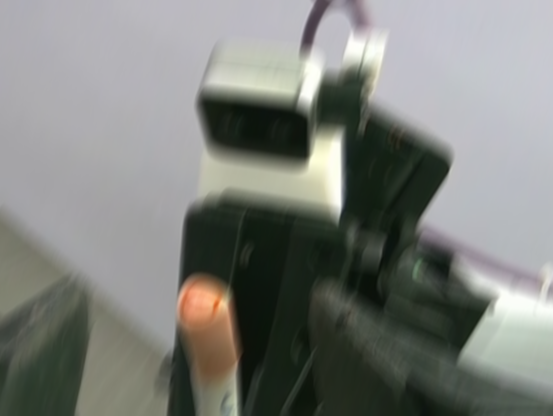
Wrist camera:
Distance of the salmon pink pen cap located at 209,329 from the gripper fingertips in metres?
0.02
